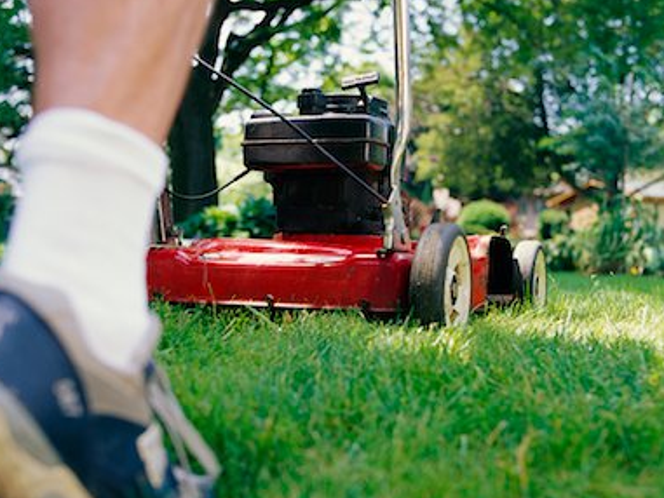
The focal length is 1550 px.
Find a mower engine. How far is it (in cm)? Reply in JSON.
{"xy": [316, 171], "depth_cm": 327.8}
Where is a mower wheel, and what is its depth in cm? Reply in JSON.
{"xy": [441, 277], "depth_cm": 283.1}
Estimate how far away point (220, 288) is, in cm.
296.9
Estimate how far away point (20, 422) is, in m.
1.69
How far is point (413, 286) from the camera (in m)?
2.85
